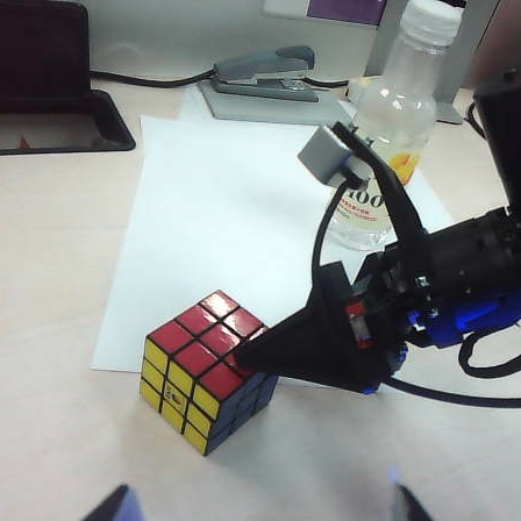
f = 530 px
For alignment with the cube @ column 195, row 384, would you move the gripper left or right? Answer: Left
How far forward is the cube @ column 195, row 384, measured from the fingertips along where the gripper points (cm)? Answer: Approx. 15.0 centimeters
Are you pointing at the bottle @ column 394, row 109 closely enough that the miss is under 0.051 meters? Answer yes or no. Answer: No
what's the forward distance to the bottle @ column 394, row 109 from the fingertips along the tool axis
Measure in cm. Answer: Approx. 35.1 centimeters
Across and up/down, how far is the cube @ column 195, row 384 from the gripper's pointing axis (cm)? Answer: 5.4 centimeters left; 10.2 centimeters down
